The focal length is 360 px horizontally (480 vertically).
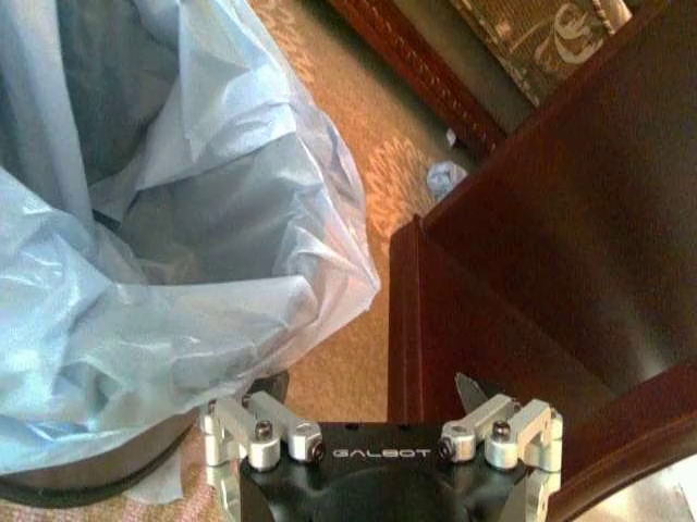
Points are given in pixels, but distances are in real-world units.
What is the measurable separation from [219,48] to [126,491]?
0.311m

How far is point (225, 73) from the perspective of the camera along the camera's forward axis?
250 mm

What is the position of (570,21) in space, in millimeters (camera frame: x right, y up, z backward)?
(444, 374, -716)

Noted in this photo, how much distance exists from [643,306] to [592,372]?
0.237 m

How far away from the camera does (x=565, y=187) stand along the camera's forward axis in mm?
595

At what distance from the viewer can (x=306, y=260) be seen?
0.230m

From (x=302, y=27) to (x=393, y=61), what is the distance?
0.221 meters

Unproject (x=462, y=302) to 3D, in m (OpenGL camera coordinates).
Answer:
(0.213, -0.053, -0.685)

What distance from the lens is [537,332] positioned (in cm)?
84.2

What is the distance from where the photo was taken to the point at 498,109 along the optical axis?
0.921m

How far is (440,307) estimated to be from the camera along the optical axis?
2.081ft

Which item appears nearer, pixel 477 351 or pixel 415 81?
pixel 477 351

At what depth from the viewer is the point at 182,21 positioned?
236mm

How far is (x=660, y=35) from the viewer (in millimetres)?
445

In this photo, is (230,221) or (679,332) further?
(679,332)

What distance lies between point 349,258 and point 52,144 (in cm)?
18.4
